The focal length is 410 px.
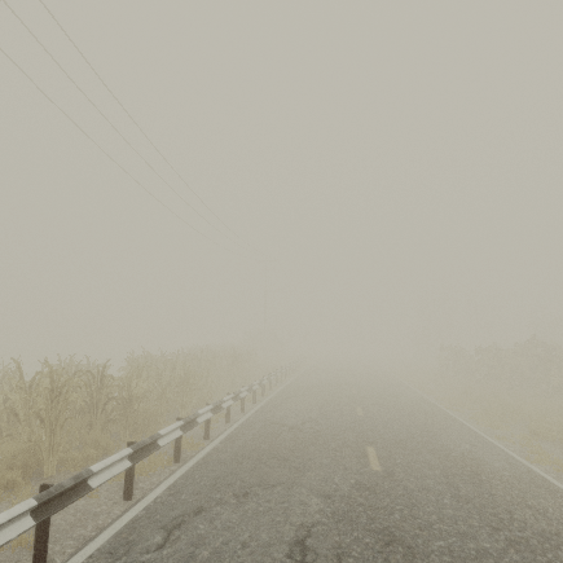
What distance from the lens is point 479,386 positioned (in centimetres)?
2623

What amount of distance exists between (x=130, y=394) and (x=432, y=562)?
8.01 metres

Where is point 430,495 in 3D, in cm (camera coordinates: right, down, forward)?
(248, 362, 678)

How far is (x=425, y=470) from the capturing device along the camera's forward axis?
8.12 metres

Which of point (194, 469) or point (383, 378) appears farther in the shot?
point (383, 378)

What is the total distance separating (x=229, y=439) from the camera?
9.93 m

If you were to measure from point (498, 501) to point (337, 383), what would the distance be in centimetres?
1652

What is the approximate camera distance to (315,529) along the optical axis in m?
5.25

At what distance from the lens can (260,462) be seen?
8061 mm

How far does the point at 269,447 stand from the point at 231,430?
6.68 ft

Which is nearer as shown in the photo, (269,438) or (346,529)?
(346,529)

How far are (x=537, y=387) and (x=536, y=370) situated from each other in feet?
3.17

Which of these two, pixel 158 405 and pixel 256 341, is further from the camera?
pixel 256 341

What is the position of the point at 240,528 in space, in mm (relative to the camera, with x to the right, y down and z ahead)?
(-545, 3260, 5202)

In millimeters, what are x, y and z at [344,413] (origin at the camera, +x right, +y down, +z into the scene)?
(2139, 4584, 13878)

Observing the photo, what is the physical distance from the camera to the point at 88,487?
488cm

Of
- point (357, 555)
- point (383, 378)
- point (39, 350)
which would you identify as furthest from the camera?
point (39, 350)

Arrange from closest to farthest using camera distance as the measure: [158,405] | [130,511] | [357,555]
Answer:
1. [357,555]
2. [130,511]
3. [158,405]

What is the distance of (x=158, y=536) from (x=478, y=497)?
5233 mm

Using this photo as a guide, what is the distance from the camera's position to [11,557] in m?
4.61
